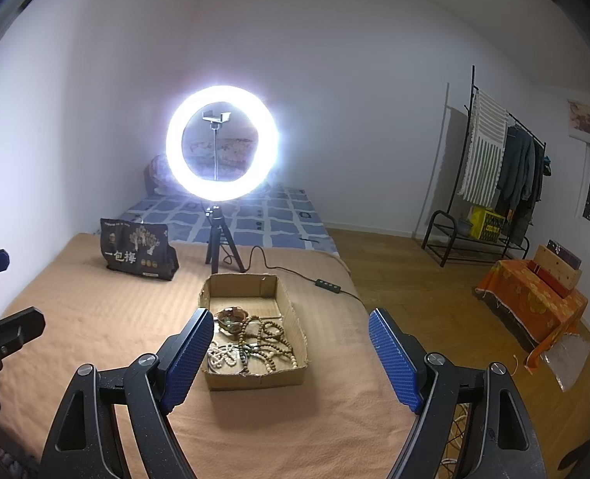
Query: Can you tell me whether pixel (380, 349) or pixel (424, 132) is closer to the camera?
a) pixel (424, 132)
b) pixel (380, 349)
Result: b)
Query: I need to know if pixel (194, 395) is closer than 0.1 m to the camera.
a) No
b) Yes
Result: a)
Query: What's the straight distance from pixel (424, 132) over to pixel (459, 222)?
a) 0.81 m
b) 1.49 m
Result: a)
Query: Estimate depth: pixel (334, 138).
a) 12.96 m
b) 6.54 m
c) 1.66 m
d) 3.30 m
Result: c)
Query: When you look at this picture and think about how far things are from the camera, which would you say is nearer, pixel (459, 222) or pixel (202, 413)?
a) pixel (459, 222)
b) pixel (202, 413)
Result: b)
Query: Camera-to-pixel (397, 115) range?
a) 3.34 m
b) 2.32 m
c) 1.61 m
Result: c)
